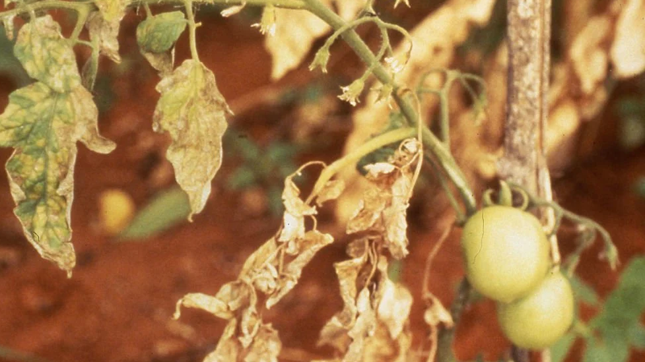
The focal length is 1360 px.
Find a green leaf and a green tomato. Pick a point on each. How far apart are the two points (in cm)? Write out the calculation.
Green leaf: pixel (47, 137), depth ~ 60.2 cm
Green tomato: pixel (505, 252), depth ~ 66.1 cm
Gap across the image ~ 22.1 cm
Depth gap = 66.1 - 60.2 = 5.9 cm
Total distance = sqrt(gap across the image**2 + depth gap**2) = sqrt(22.1**2 + 5.9**2) = 22.9 cm
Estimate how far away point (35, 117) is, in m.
0.602
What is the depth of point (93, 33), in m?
0.615
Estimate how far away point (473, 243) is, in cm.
67.2
